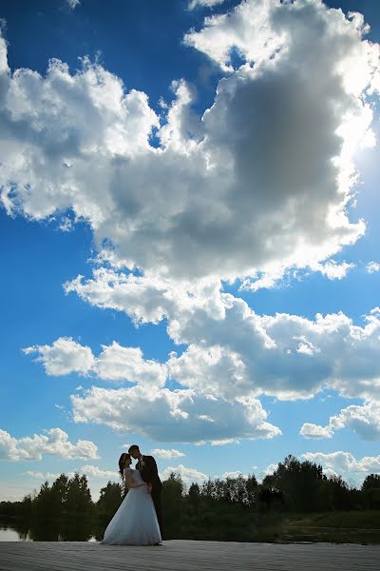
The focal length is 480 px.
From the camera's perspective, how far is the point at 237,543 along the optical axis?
1411 centimetres

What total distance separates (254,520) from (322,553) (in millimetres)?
61712

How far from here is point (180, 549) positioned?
1077cm

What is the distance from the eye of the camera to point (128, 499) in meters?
13.2

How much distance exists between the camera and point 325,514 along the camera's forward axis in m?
77.9

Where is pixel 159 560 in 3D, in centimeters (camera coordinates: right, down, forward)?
(-47, 420, 742)

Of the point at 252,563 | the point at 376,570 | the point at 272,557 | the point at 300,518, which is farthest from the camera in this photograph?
the point at 300,518

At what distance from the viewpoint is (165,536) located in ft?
183

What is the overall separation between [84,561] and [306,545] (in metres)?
8.28

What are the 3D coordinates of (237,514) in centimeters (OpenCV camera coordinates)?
(700, 3333, 7062)

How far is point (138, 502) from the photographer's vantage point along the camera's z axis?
1305cm

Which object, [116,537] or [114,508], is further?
[114,508]

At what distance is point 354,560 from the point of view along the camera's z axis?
7.38 m

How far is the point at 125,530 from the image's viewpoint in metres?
12.6

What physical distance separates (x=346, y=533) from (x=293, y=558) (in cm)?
1957

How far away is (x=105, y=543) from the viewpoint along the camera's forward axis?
41.5ft

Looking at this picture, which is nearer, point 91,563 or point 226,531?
point 91,563

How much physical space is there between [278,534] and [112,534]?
20914 mm

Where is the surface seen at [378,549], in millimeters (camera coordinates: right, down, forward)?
(4038, 5645, 10367)

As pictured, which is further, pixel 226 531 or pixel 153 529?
pixel 226 531

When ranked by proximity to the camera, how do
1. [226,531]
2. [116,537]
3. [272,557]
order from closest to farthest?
1. [272,557]
2. [116,537]
3. [226,531]

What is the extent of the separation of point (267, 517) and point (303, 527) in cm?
4029

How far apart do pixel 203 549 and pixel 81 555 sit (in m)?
3.64
